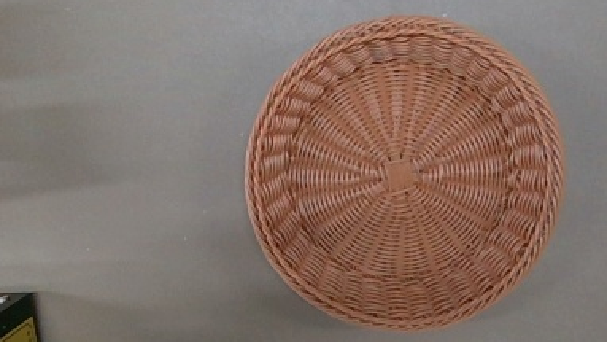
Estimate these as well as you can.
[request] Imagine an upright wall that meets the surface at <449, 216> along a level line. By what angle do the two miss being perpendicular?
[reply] 1°.
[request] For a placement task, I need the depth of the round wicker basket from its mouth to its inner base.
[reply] 0.046 m.
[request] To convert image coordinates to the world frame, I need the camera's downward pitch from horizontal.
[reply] 81°.
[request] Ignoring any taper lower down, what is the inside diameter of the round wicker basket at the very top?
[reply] 0.273 m.
